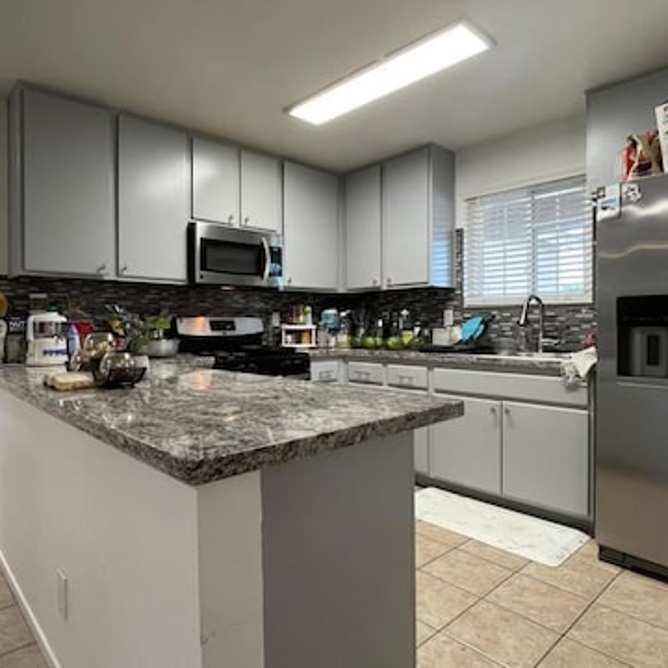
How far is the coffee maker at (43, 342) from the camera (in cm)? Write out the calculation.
Edges: (46, 311), (46, 366)
Real size: about 27.3 cm
Size in pixels = 366 - 311 = 55 px
Focal length: about 480 px
Depth = focal length * real size / size in pixels = 480 * 27.3 / 55 = 238.3 cm
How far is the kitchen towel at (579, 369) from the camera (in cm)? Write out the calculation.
Edges: (580, 350), (580, 385)
Real size: about 17.1 cm
Size in pixels = 385 - 350 = 35 px
Depth = focal length * real size / size in pixels = 480 * 17.1 / 35 = 234.5 cm
